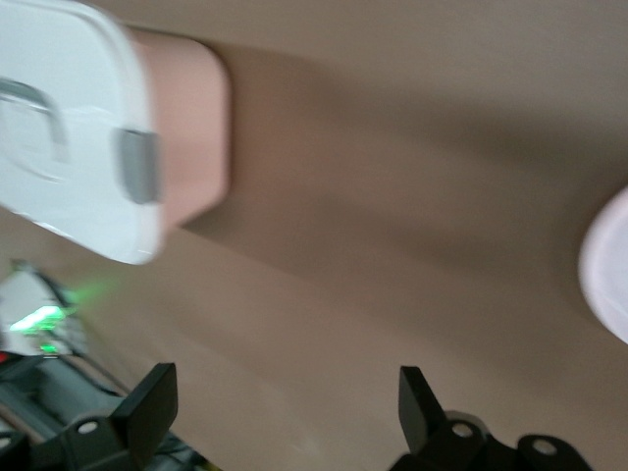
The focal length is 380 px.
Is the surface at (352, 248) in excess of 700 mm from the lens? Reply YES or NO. NO.
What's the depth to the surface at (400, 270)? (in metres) Roughly 0.423 m.
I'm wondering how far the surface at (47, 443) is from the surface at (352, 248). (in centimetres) Roughly 35.8 cm.
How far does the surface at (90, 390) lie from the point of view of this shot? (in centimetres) Roughly 90.1 cm.
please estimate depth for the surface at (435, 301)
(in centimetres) Roughly 41.6 cm.
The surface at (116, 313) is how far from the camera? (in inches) Roughly 30.0 in.
